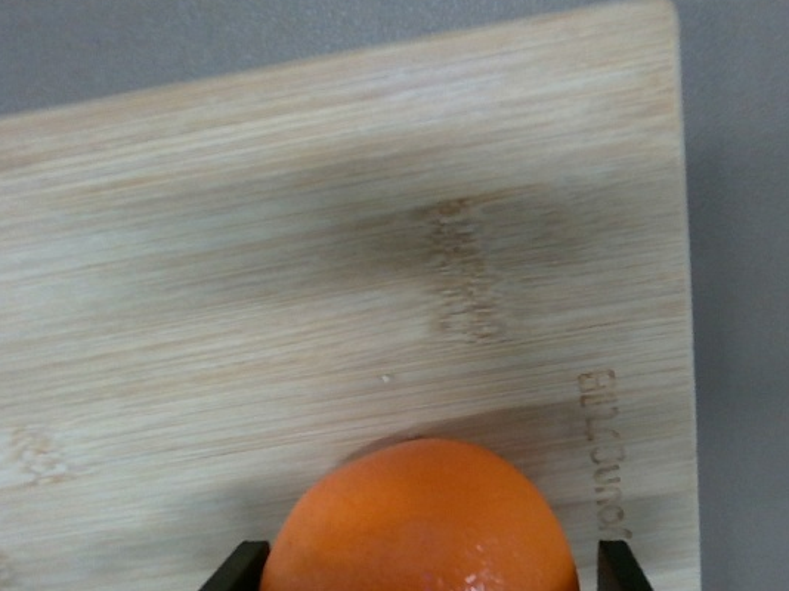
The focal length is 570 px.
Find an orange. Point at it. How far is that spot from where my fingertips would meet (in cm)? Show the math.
Where the fingertips would meet: at (435, 555), depth: about 16.4 cm
Orange: at (418, 569), depth: about 11.7 cm
Forward = object depth - fingertip depth = 11.7 - 16.4 = -4.7 cm
Right of the fingertips: about 0.0 cm
Down from the fingertips: about -1.5 cm
Total distance = sqrt(forward^2 + right^2 + down^2) = sqrt((-4.7)^2 + 0.0^2 + (-1.5)^2) = 4.9 cm
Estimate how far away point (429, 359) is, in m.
0.148
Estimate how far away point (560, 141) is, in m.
0.129
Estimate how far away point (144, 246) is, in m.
0.135
